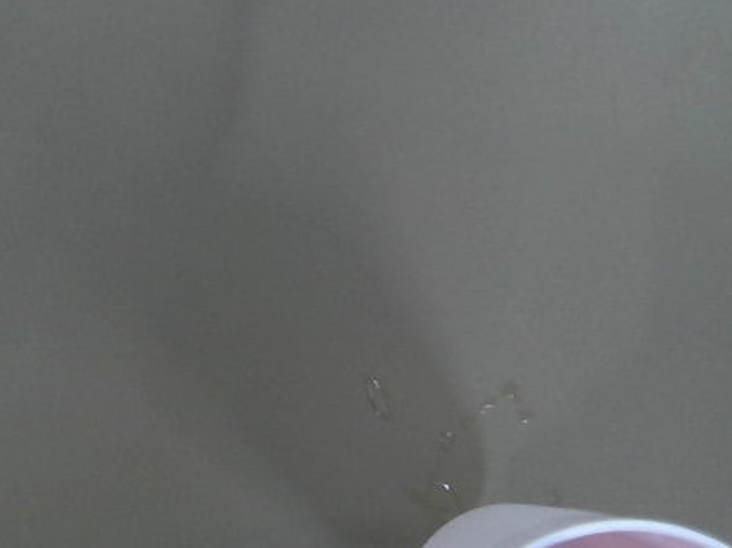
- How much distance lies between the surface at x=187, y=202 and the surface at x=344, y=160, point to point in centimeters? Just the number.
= 5
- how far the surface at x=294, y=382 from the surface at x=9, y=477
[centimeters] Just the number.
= 9
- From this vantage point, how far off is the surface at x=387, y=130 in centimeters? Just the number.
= 24
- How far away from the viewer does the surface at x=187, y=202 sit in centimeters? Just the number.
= 23
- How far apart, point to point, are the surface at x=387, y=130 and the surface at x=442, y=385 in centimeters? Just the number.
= 8
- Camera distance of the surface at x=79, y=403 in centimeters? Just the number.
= 23
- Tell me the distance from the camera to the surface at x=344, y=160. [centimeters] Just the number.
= 24
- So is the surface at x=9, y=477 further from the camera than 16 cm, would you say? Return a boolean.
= true
